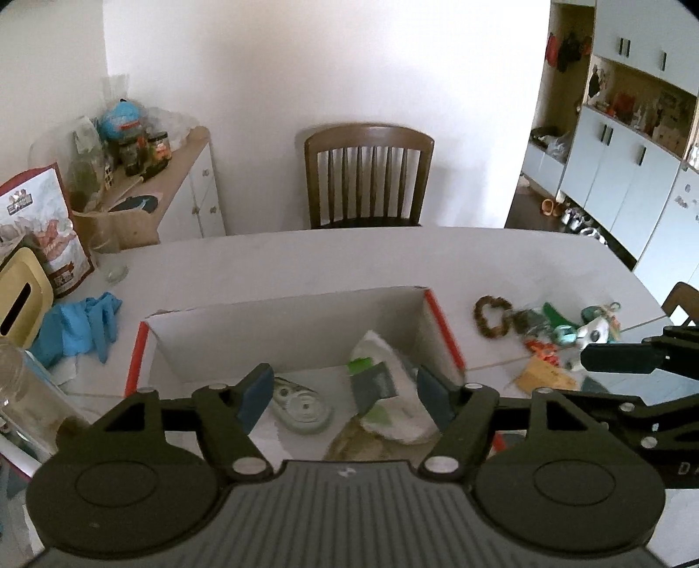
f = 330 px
**Question:** At what distance from the camera does the spot at pixel (308, 52) appear?
**Answer:** 83.5 cm

**Question:** Where along the depth axis is the spot at pixel (327, 379), counting from the camera?
**Answer:** 34.8 cm

**Question:** depth of the spot at pixel (486, 154)
**Answer:** 118.7 cm

**Question:** Give the depth of the spot at pixel (564, 369) relative to the camera.
**Answer:** 35.7 cm

**Question:** Compute the depth of the spot at pixel (589, 82) in camera coordinates.
**Answer:** 158.1 cm

**Question:** What depth does the camera see the spot at pixel (304, 127) at?
**Answer:** 101.6 cm

**Question:** distance from camera to the spot at pixel (413, 111)?
**Answer:** 102.9 cm

